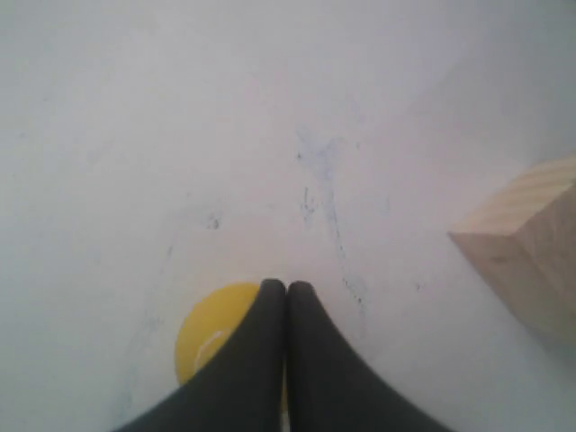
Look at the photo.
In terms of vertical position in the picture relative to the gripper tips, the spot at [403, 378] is further down.
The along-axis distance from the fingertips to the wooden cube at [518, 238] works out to 0.05 metres.
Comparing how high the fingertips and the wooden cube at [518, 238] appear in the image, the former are lower.
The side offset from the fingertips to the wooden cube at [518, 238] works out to 0.09 metres to the right.
